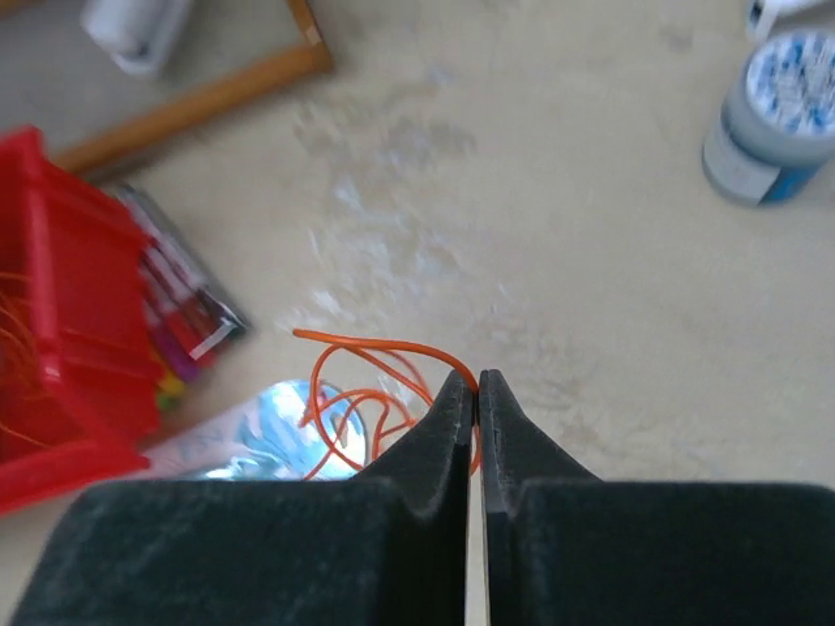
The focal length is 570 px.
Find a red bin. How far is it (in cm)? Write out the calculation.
Pixel: (4, 202)
Opposite edges: (38, 132), (38, 500)
Size in the image = 500 - 132 = 368 px
True size ~ 18.7 cm
Depth = focal length * true size / size in the image = 570 * 18.7 / 368 = 29.0 cm
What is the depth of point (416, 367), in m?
0.330
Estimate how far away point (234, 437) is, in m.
0.328
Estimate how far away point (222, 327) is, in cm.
33.5
